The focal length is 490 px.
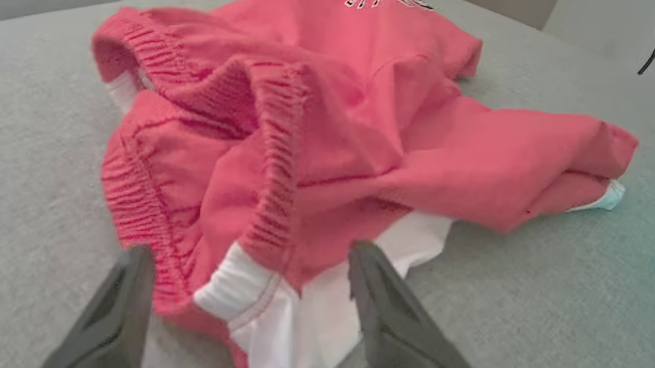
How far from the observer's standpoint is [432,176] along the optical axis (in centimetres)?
18.6

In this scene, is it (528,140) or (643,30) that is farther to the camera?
(643,30)

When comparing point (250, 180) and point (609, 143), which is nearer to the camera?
point (250, 180)

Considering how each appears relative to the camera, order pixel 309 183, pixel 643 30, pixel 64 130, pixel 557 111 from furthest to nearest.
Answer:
pixel 643 30 > pixel 557 111 > pixel 64 130 > pixel 309 183

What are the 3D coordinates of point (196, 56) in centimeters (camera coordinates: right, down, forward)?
(-4.9, -4.8, 18.3)

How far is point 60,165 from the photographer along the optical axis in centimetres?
19.2

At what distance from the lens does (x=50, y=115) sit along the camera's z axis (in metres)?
0.218

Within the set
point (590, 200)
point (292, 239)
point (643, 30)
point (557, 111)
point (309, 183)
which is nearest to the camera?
point (292, 239)

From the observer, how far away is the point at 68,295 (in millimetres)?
147

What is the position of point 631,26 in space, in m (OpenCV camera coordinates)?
(0.514, -0.268, 0.934)

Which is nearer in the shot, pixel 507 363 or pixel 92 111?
pixel 507 363

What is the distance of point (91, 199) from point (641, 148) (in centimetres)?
35.9

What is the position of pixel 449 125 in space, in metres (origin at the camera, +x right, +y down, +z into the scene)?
(0.058, -0.028, 0.256)

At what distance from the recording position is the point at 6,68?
0.246 m

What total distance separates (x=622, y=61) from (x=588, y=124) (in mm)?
823

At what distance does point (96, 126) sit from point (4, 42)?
0.394 feet

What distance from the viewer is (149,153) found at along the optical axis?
15.9 centimetres

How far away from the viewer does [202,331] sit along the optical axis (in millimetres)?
151

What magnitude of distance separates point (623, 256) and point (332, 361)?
0.588 ft

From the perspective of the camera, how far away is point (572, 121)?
255 mm

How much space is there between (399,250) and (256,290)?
0.078m

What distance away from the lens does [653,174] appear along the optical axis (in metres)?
0.345

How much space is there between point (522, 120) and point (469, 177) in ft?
0.250
